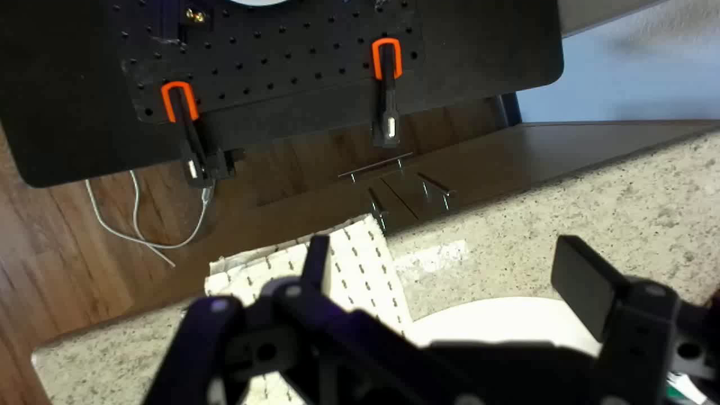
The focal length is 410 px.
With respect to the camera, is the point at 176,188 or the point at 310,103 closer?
the point at 310,103

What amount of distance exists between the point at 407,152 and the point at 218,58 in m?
0.96

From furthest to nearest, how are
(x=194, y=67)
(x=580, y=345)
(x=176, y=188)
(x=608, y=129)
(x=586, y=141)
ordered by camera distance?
(x=176, y=188), (x=608, y=129), (x=586, y=141), (x=580, y=345), (x=194, y=67)

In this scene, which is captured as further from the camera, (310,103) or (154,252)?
(154,252)

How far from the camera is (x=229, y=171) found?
52.2 centimetres

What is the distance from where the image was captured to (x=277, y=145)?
1.33m

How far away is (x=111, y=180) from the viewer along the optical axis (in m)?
1.31

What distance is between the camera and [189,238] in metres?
1.36

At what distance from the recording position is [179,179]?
1329mm

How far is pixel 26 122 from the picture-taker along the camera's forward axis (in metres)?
0.44

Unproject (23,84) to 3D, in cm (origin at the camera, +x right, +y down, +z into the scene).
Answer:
(-35.5, -12.4, 43.2)

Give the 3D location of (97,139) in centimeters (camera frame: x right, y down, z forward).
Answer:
(-28.7, -6.8, 44.5)

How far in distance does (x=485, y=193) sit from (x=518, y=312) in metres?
0.14

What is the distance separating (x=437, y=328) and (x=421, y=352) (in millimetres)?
401

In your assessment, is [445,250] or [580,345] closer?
[445,250]

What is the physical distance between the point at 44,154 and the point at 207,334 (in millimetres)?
474

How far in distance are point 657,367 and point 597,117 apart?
912 millimetres

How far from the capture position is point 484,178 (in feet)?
1.90

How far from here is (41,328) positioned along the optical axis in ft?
4.53

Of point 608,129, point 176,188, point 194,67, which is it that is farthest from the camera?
point 176,188

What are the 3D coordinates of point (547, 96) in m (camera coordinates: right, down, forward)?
(0.460, -0.268, 1.035)

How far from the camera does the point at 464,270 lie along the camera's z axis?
45.2cm

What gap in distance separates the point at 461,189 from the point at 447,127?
836 millimetres
